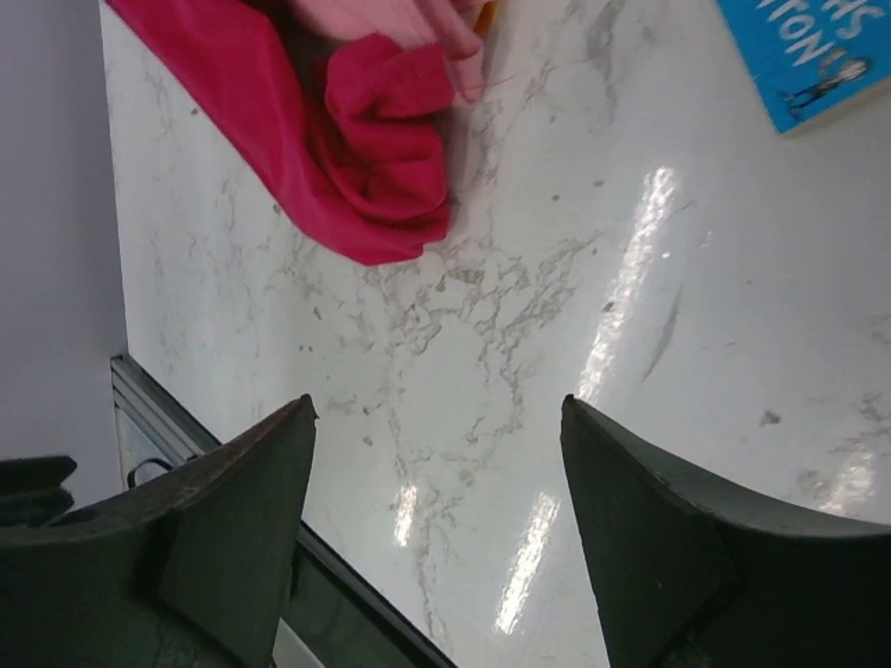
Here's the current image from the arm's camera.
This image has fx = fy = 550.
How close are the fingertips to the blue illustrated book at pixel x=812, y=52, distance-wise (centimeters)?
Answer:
16.1
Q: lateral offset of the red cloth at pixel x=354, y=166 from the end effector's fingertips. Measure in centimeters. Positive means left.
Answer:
4.3
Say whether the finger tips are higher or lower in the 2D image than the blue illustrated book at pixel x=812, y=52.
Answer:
lower
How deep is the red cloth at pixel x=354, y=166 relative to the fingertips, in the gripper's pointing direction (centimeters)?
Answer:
17.1
